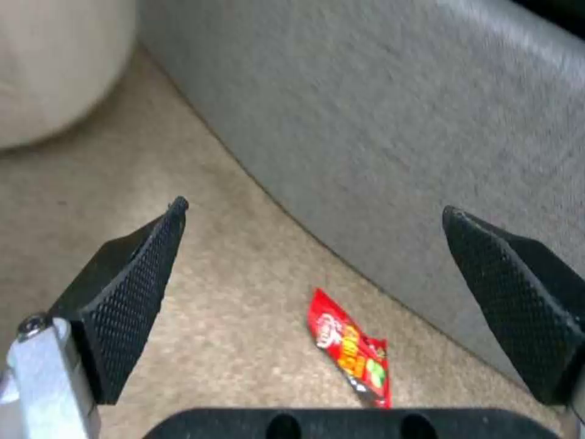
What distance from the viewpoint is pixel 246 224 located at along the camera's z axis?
296 mm

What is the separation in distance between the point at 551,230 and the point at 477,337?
10.8 cm

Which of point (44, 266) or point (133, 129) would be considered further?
point (133, 129)

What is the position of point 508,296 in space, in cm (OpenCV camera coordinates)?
(6.3, 1.7, 8.6)

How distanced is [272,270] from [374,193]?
10.5cm

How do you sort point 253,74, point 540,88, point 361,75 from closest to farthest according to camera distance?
point 540,88, point 361,75, point 253,74

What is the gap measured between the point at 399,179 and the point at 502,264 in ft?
0.491

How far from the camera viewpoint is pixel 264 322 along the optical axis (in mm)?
245

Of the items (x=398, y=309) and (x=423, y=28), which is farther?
(x=398, y=309)

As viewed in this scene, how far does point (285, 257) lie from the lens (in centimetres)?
28.8

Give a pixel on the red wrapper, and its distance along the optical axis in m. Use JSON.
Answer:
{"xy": [350, 347], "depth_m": 0.236}

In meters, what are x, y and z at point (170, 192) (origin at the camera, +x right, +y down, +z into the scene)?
(-0.120, -0.020, 0.291)

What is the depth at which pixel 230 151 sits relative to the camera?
0.343 metres

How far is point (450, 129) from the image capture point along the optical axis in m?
0.197

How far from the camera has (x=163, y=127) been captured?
0.333 m

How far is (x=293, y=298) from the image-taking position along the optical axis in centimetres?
26.6

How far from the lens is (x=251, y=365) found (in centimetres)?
22.5

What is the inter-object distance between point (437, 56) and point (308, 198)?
14.5 centimetres
